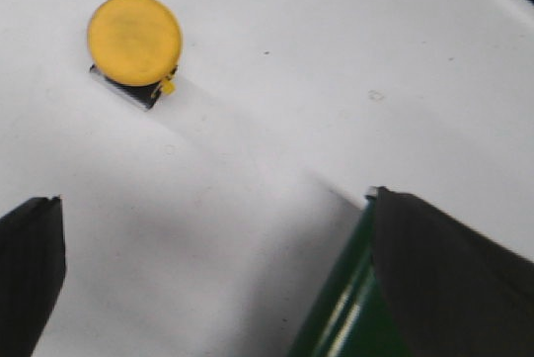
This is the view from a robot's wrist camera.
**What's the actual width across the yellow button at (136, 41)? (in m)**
About 0.039 m, judging by the image.

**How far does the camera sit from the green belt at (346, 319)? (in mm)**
About 196 mm from the camera.

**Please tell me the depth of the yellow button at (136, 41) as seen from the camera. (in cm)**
Roughly 19.4 cm from the viewpoint.

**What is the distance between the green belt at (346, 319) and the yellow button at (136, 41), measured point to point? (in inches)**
~5.5 in

